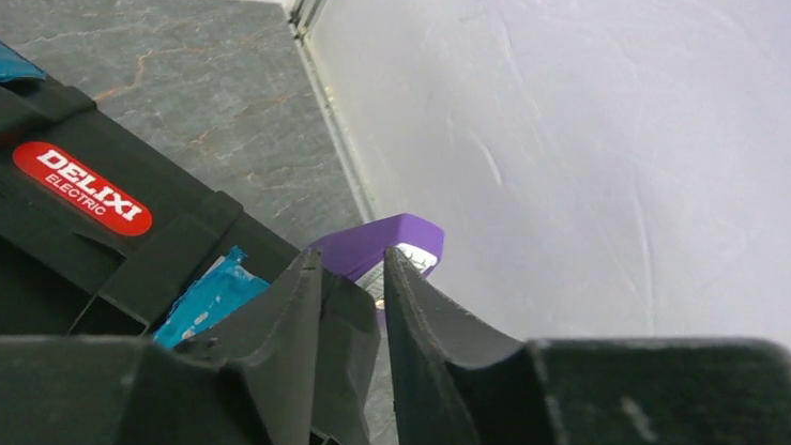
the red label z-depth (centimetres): 24.3
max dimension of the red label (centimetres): 7.9
